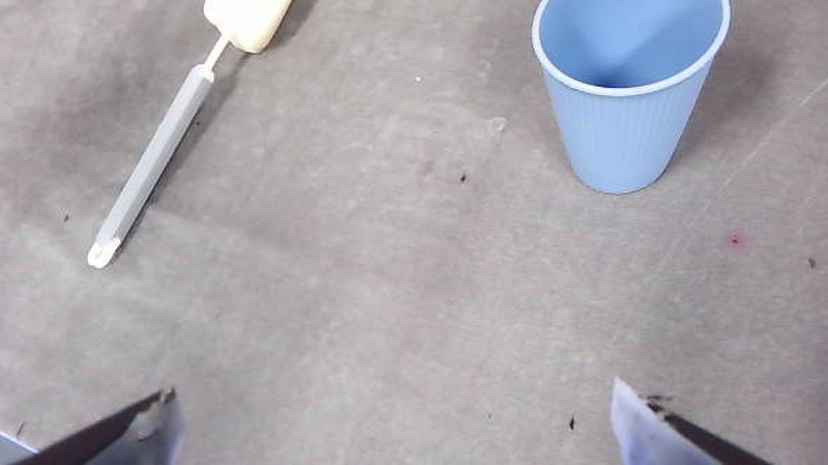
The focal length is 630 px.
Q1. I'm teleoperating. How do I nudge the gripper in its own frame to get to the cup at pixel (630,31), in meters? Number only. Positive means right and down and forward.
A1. (0.120, -0.076, 0.244)

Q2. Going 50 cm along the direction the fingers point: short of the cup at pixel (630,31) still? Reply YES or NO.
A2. NO

